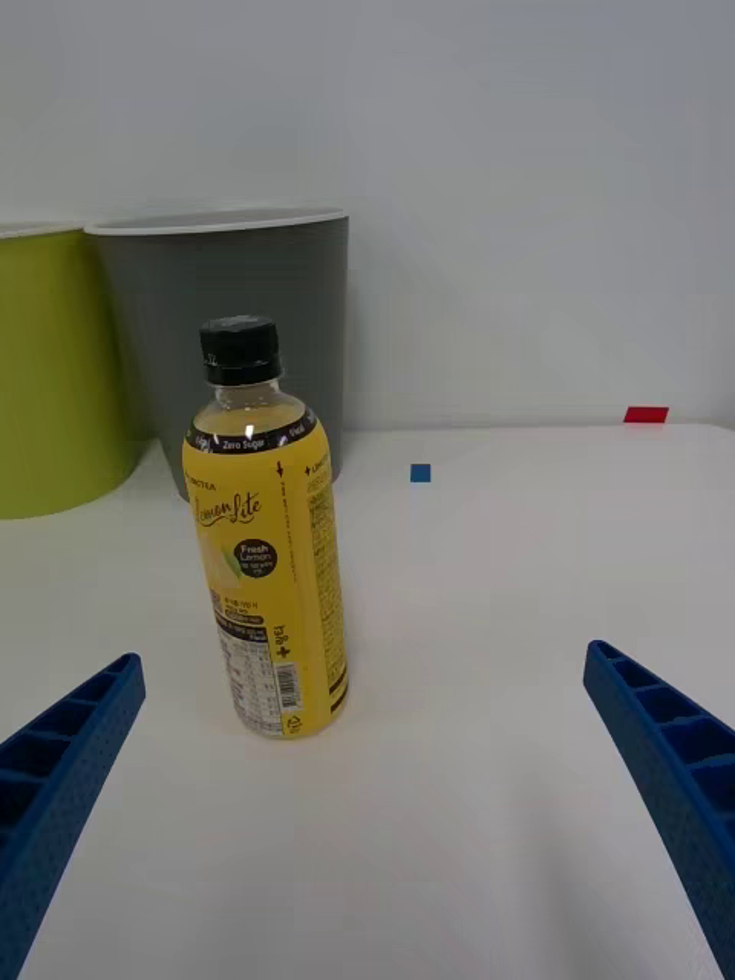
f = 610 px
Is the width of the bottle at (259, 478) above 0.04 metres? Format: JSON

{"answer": true}

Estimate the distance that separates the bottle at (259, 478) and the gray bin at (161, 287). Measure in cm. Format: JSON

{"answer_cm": 24}

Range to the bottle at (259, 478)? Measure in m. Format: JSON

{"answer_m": 0.23}

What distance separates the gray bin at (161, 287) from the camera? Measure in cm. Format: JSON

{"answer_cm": 41}

